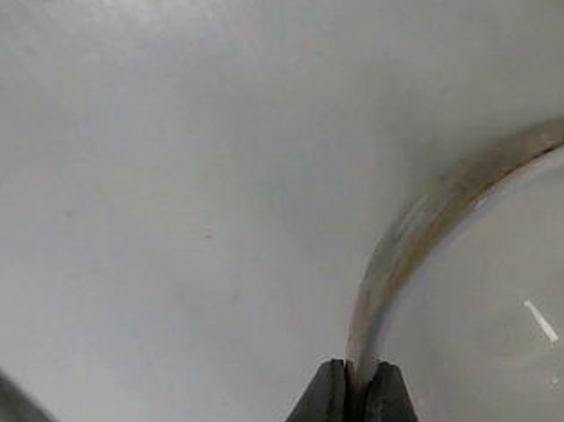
(1) Any idea how far pixel (101, 360) is from pixel (527, 59)?
(A) 0.25m
(B) 0.15m
(C) 0.05m
(D) 0.09m
Solution: (B) 0.15m
(2) depth of pixel (271, 276)
(A) 0.20m
(B) 0.06m
(C) 0.11m
Solution: (A) 0.20m
(3) Checking: how far is pixel (151, 47) from my camera right now?
(A) 0.18m
(B) 0.09m
(C) 0.03m
(D) 0.05m
Solution: (A) 0.18m
(4) Range to pixel (527, 59)?
(A) 0.10m
(B) 0.17m
Solution: (B) 0.17m
(5) Which one's nearer, pixel (312, 279) or pixel (475, 59)?
(A) pixel (312, 279)
(B) pixel (475, 59)
Solution: (B) pixel (475, 59)
